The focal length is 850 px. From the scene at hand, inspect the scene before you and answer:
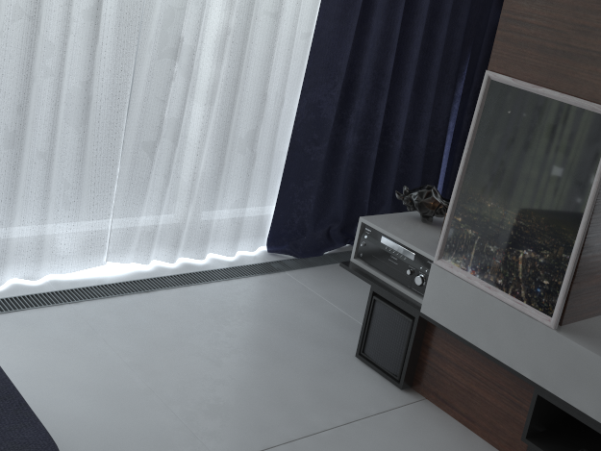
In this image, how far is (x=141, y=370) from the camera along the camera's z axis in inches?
117

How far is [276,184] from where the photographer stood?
412cm

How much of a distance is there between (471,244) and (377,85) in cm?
150

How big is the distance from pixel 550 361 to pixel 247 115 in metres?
1.74

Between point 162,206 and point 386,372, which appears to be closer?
point 386,372

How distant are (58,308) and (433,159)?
2324 millimetres

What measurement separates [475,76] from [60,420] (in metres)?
2.91

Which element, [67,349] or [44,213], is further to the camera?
[44,213]

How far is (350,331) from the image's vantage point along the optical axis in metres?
3.58

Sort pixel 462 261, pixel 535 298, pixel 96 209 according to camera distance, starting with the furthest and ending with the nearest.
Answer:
pixel 96 209 > pixel 462 261 > pixel 535 298

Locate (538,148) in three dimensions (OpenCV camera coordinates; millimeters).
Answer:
(759, -245, 2709)

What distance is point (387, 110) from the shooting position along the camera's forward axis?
4390mm

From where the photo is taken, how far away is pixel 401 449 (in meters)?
2.86

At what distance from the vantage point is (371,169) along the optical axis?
4366 millimetres

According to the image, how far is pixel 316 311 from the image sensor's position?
370cm

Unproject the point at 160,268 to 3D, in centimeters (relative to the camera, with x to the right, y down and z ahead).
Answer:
(-62, 19, 378)

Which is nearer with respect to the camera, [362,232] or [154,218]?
[362,232]

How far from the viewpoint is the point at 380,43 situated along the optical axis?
4136 millimetres

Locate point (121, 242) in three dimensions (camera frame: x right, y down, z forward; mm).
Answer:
(-759, 71, 3632)

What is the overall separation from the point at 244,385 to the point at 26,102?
1.28m

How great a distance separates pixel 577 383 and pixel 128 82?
1961mm

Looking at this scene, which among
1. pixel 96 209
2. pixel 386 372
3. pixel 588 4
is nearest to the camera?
pixel 588 4

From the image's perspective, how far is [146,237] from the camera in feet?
12.2
